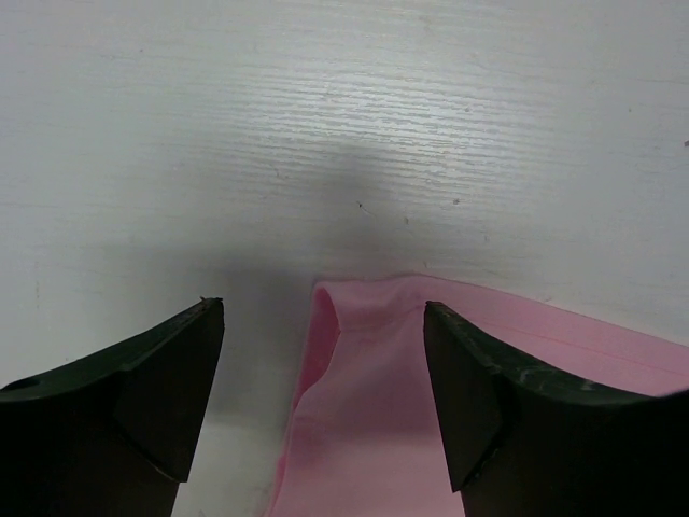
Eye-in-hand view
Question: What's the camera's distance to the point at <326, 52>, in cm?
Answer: Around 15.1 centimetres.

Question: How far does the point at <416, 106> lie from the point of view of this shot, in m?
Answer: About 0.154 metres from the camera.

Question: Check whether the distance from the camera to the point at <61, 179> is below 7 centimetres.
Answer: No.

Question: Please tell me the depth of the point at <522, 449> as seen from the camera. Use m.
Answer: 0.069 metres.

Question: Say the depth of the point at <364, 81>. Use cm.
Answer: It's about 15.3 centimetres away.

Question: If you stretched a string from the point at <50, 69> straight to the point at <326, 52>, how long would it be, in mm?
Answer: 103 millimetres or so.

